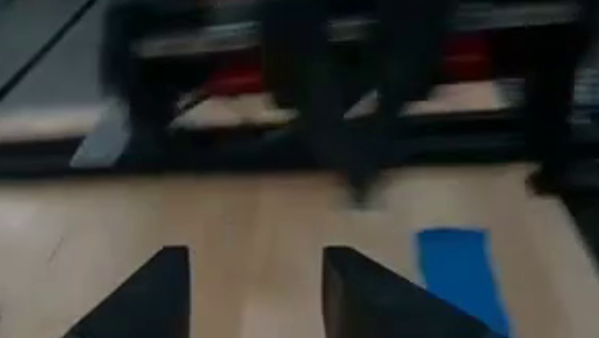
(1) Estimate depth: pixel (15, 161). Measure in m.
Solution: The camera is 0.690 m from pixel (15, 161).
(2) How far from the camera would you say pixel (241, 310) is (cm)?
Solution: About 49.0 cm.
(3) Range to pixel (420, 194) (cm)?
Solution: Close to 61.4 cm.
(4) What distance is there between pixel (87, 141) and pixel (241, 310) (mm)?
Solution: It's about 313 mm.
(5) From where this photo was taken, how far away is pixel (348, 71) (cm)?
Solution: Depth: 26.4 cm.
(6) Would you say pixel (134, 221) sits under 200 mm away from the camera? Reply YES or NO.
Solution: NO
